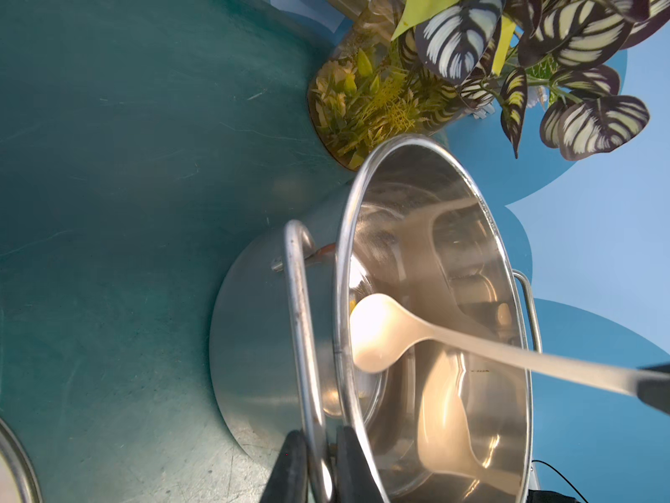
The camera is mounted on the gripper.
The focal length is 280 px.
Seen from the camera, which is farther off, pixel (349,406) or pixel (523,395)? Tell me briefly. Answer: Of the two, pixel (349,406) and pixel (523,395), the farther is pixel (523,395).
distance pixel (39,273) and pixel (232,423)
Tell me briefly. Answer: From pixel (39,273) to pixel (232,423) it is 6.3 inches.
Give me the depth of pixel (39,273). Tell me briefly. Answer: Measured from the camera, pixel (39,273) is 6.6 inches away.
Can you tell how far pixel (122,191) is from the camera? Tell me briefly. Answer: The depth of pixel (122,191) is 8.2 inches.
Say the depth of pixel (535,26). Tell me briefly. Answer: The estimated depth of pixel (535,26) from the camera is 7.8 inches.
